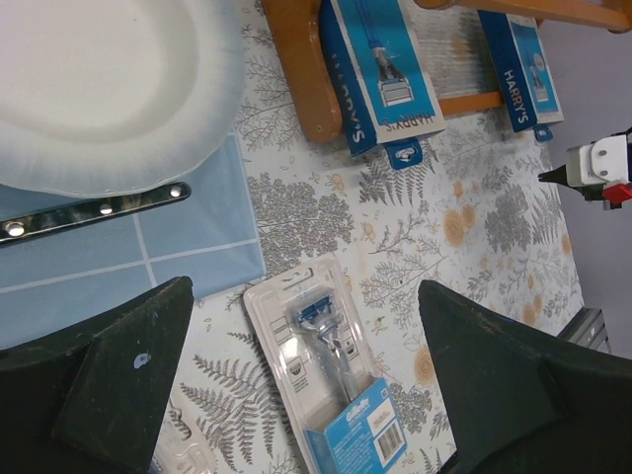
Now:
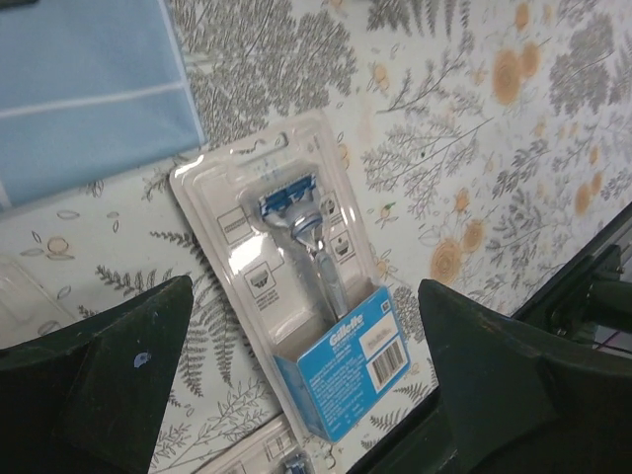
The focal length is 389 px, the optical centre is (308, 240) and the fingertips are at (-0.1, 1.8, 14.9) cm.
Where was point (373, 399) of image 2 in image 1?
[381, 472]
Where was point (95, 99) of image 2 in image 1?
[208, 248]
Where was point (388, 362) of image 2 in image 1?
[390, 441]
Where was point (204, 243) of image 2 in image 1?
[262, 340]
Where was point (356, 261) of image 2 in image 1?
[360, 359]
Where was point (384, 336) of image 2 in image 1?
[385, 417]
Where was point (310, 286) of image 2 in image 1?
[329, 376]
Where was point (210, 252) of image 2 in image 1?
[265, 347]
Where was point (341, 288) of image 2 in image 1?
[352, 377]
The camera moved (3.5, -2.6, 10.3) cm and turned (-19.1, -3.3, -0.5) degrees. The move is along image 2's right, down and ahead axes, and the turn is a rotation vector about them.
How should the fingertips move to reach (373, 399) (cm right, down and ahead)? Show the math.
Same point in image 1: (381, 472)
Lens distortion: small
Without the rotation = (381, 472) rotated by (19.1, 3.3, 0.5) degrees = (393, 323)
Parallax in y = 323 - 399 = -76 px
Pixels from centre = 323 - 240 = 83 px
Depth = (focal length * move down - pixels from centre * move ahead) / parallax = (389 * (-2.6) - 83 * 10.3) / (-76) = (-1011.4 - 854.9) / (-76) = -1866.3 / (-76) = 24.6 cm
Right of the camera = (x - centre x) * depth / focal length = (373 - 308) * 24.6 / 389 = 4.1 cm
Down from the camera = (y - centre y) * depth / focal length = (399 - 240) * 24.6 / 389 = 10.1 cm
From the fingertips = (right, down, depth) - fingertips = (4.1, 10.1, 24.6) - (-0.1, 1.8, 14.9) = (4.2, 8.3, 9.7) cm
Between the fingers? no
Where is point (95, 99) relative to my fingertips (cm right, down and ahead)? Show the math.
Same point in image 1: (208, 248)
Lens distortion: small
Without the rotation = (208, 248) rotated by (19.1, 3.3, 0.5) degrees = (228, 114)
Parallax in x = 228 - 95 = 133 px
Pixels from centre = 228 - 308 = -80 px
Depth = (focal length * move right - pixels from centre * move ahead) / parallax = (389 * 3.5 - (-80) * 10.3) / 133 = (1361.5 - (-824)) / 133 = 2185.5 / 133 = 16.4 cm
Right of the camera = (x - centre x) * depth / focal length = (95 - 308) * 16.4 / 389 = -9.0 cm
Down from the camera = (y - centre y) * depth / focal length = (99 - 240) * 16.4 / 389 = -5.9 cm
From the fingertips = (right, down, depth) - fingertips = (-9.0, -5.9, 16.4) - (-0.1, 1.8, 14.9) = (-8.9, -7.7, 1.5) cm
Between the fingers? no
